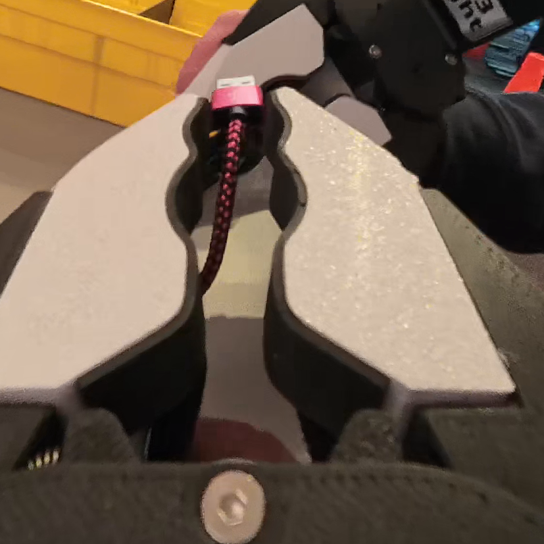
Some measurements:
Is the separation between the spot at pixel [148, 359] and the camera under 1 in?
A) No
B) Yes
A
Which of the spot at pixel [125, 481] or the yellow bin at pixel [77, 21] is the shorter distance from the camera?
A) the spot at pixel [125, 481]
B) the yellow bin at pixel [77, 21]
A
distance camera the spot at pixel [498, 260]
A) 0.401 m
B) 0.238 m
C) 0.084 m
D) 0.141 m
C
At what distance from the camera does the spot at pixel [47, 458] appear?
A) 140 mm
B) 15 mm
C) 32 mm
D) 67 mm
D
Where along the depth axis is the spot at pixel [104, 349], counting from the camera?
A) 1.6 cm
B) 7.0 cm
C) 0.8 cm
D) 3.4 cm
B
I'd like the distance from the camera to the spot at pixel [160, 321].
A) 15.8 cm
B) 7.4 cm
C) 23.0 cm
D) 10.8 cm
B
